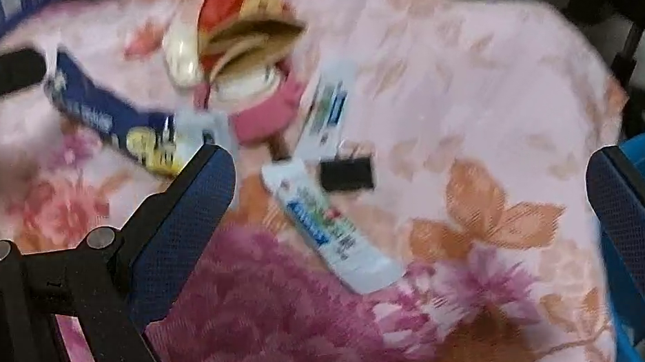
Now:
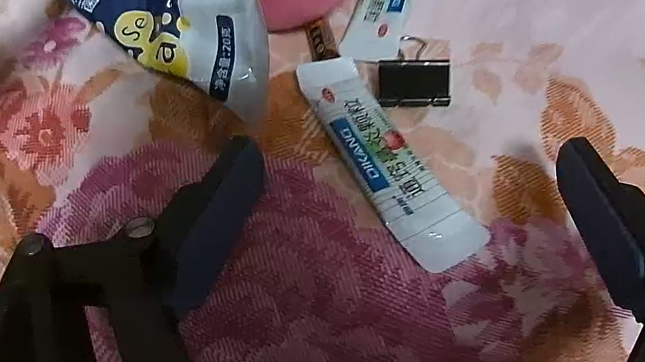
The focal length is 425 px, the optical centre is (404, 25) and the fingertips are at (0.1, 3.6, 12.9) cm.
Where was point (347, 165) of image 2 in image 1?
[300, 231]
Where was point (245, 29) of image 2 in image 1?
[223, 140]
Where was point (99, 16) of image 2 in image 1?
[114, 130]
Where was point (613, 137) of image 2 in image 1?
[504, 196]
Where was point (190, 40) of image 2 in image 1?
[184, 149]
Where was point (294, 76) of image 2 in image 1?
[260, 175]
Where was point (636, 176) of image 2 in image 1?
[527, 224]
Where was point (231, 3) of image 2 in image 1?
[211, 122]
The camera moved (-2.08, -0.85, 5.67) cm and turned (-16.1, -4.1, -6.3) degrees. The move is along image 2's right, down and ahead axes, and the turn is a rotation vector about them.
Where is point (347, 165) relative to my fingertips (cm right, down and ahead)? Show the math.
Match in image 1: (300, 231)
Lens distortion: too large to triangulate
Depth by eye ≈ 12.3 cm
Right of the camera ≈ -1.8 cm
Down from the camera ≈ 4.2 cm
From the fingertips = (right, down, depth) − fingertips = (-1.8, 4.2, 12.3) − (0.1, 3.6, 12.9) = (-1.9, 0.6, -0.6) cm
Would closing now pinch that exact spot? yes
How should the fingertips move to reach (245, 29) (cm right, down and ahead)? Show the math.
Match in image 1: (223, 140)
Lens distortion: too large to triangulate
Depth by eye ≈ 11.8 cm
Right of the camera ≈ -4.7 cm
Down from the camera ≈ 0.1 cm
From the fingertips = (right, down, depth) − fingertips = (-4.7, 0.1, 11.8) − (0.1, 3.6, 12.9) = (-4.8, -3.5, -1.1) cm
Would closing now pinch that exact spot? no
